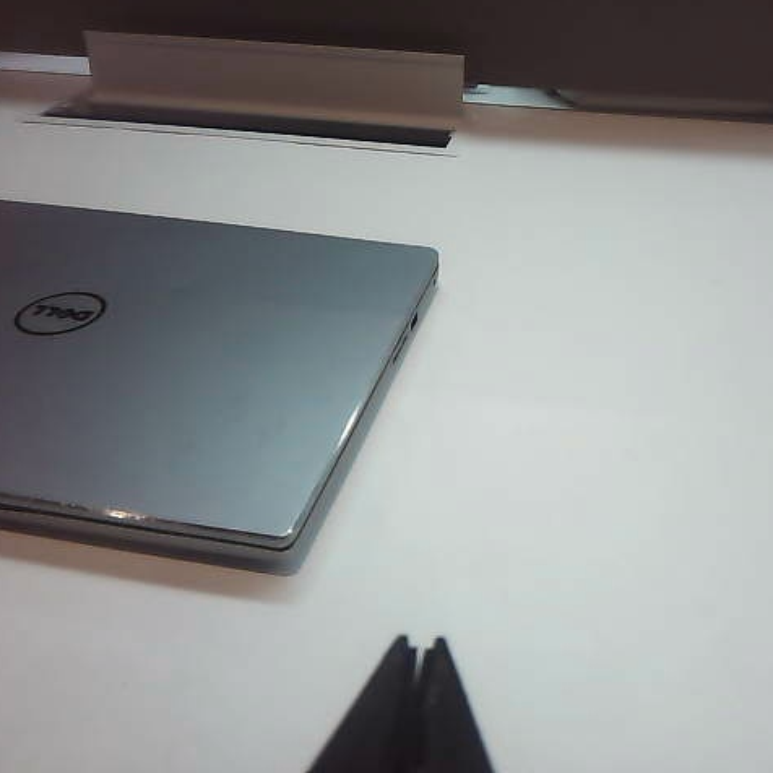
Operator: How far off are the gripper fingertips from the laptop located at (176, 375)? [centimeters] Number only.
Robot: 26.5
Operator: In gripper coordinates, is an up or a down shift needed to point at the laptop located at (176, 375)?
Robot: down
